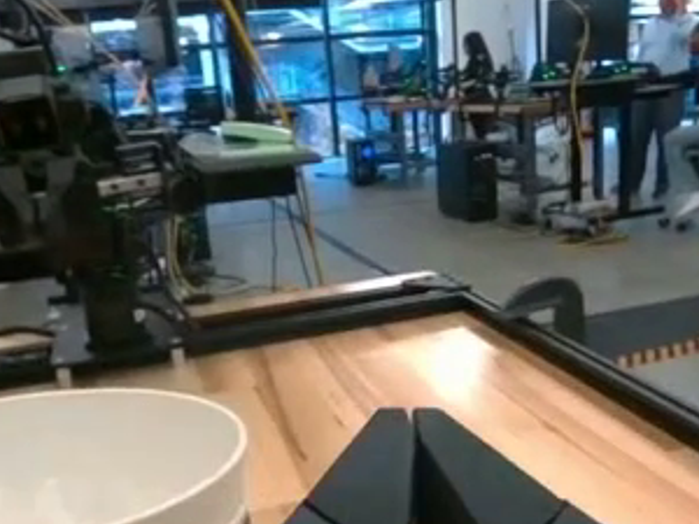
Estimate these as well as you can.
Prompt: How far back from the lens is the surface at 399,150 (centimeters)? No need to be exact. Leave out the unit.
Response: 534

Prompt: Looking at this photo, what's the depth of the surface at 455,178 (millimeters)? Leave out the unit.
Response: 4820

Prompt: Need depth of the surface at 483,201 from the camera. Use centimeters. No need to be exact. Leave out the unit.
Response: 476

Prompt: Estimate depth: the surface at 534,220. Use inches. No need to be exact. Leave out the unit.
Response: 181

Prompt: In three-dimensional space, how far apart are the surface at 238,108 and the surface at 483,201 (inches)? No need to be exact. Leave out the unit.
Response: 136

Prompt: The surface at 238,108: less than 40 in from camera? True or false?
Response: false

